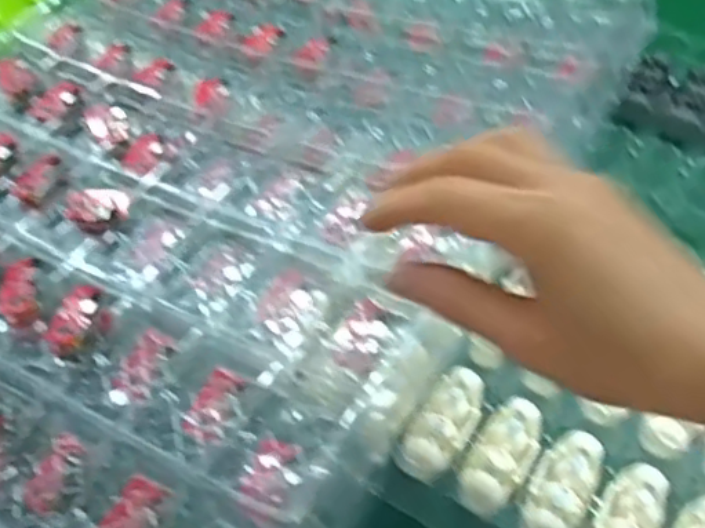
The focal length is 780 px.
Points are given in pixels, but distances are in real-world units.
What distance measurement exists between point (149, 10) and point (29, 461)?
35.5 centimetres

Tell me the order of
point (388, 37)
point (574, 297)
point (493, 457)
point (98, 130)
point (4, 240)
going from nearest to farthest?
point (574, 297)
point (493, 457)
point (4, 240)
point (98, 130)
point (388, 37)

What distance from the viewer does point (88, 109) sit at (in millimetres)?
490

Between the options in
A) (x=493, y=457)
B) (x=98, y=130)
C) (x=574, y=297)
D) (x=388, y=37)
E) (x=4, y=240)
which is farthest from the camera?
(x=388, y=37)

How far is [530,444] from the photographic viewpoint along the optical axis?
390 millimetres

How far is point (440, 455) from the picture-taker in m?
0.384

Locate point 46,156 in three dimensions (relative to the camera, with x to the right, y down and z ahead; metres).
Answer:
(-0.190, -0.067, 0.468)

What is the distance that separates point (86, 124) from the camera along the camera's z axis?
0.484 meters

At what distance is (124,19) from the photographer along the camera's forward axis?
1.832 feet

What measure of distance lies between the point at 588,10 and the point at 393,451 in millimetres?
314

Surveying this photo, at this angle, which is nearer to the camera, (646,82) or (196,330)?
(196,330)

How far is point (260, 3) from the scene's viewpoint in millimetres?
564

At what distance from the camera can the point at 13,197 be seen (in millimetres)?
448

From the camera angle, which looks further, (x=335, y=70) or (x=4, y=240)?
(x=335, y=70)

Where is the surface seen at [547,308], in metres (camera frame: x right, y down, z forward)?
(0.062, 0.015, 0.265)

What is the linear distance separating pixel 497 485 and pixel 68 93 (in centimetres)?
36.3

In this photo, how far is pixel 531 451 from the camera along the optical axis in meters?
0.388

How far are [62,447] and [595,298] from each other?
0.245 m

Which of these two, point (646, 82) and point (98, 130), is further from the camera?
point (646, 82)

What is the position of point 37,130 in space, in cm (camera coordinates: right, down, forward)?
(-20.0, -8.5, 48.1)

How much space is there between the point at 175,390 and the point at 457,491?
0.466ft

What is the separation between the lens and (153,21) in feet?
1.815

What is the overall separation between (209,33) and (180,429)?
1.003 ft
